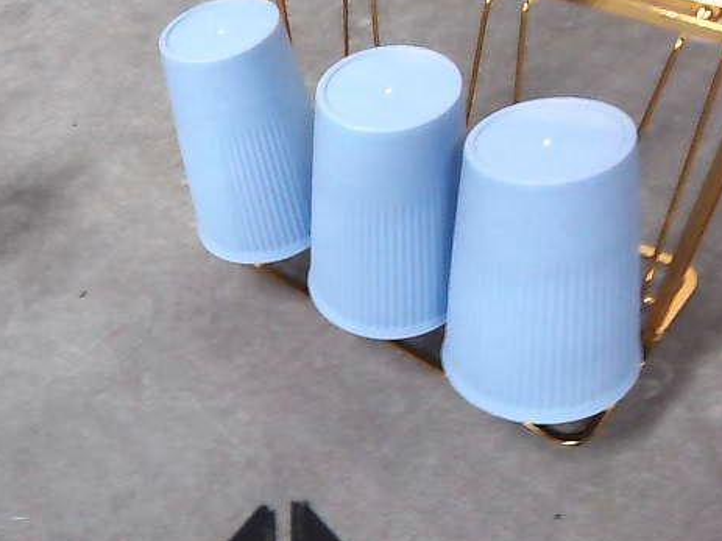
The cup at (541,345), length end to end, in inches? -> Looks like 5.0 in.
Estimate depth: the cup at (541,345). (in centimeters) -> The camera is 26.8 cm from the cup at (541,345).
